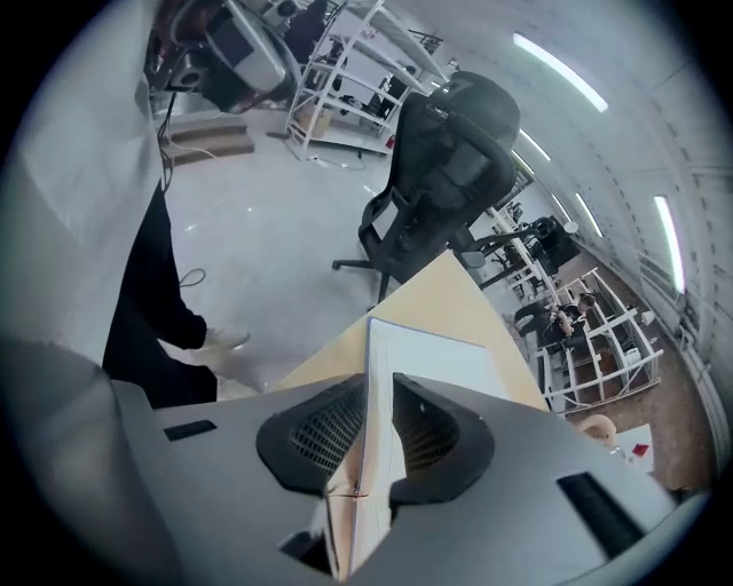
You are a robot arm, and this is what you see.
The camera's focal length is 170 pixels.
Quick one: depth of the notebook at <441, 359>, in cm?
Close to 18.5 centimeters.

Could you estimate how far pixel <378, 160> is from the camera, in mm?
Roughly 2579 millimeters.

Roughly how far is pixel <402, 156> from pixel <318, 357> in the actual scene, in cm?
~69.1 centimeters

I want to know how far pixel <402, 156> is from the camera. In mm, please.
Its depth is about 528 millimeters.

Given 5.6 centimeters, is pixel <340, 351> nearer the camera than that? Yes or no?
No.

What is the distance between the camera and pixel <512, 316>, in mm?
The depth is 2326 millimeters.

